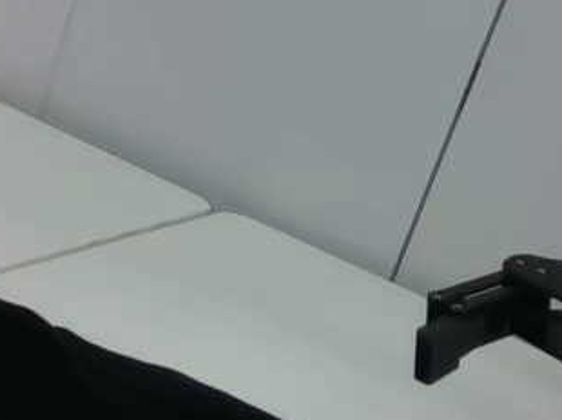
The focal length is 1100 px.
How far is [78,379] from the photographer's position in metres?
0.55

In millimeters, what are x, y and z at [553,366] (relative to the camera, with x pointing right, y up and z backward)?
(210, -121, -872)

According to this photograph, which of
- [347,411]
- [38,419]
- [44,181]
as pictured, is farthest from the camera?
[44,181]

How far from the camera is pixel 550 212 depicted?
901 mm

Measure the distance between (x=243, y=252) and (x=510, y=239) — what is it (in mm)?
220

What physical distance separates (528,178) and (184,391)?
16.90 inches

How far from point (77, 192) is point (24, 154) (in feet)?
0.25

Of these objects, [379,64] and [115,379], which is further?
[379,64]

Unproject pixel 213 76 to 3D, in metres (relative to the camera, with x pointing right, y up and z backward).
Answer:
(-0.061, 0.120, -0.983)

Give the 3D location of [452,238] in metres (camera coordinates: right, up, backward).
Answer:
(0.142, -0.023, -0.931)

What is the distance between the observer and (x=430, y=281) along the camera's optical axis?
3.088ft

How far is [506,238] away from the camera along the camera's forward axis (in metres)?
0.92

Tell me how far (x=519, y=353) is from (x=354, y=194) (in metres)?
0.19

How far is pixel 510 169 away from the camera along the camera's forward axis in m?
0.91

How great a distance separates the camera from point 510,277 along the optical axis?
18.30 inches

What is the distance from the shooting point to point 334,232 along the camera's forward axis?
96.5 cm

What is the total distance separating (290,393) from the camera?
25.82 inches

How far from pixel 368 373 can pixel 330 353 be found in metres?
0.03

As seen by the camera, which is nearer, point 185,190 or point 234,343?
point 234,343

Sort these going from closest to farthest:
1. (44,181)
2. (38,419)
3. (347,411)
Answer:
1. (38,419)
2. (347,411)
3. (44,181)

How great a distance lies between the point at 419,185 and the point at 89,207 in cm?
27.9

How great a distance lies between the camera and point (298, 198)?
0.97 metres

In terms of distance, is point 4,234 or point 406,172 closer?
point 4,234
